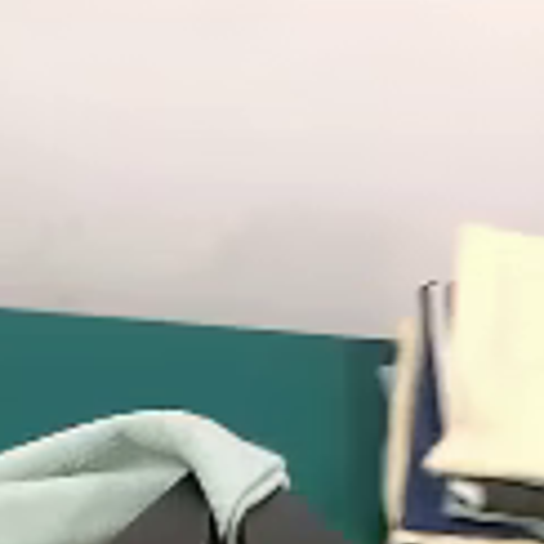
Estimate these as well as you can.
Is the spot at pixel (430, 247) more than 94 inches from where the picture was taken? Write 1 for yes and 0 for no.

0

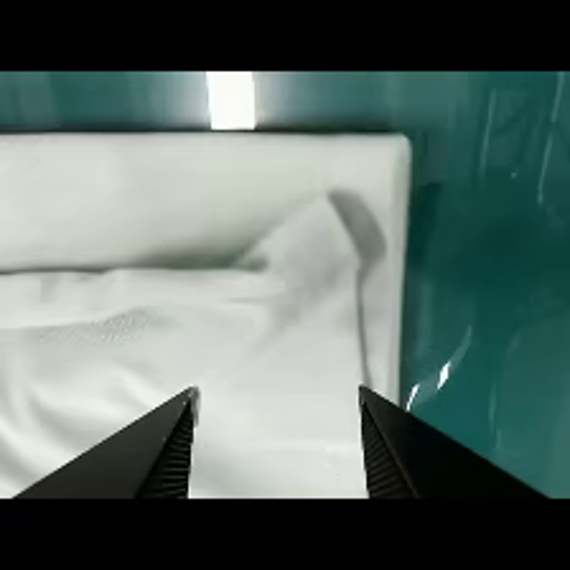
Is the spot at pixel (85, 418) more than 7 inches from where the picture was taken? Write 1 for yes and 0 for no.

1

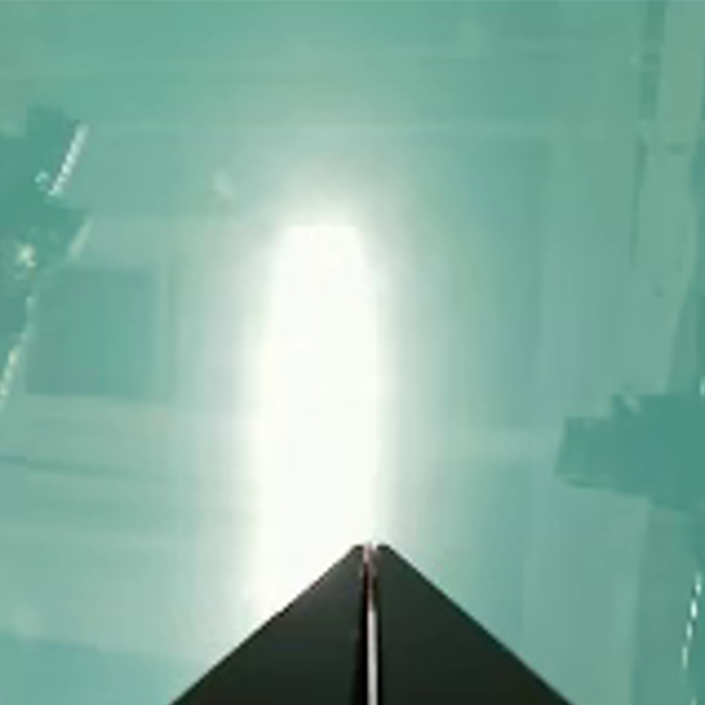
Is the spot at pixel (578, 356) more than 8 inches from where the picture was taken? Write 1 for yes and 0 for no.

1

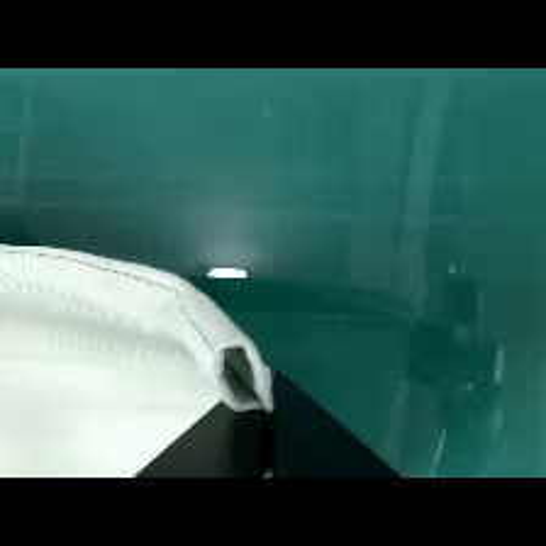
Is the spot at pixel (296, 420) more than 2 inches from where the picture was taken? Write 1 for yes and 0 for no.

1

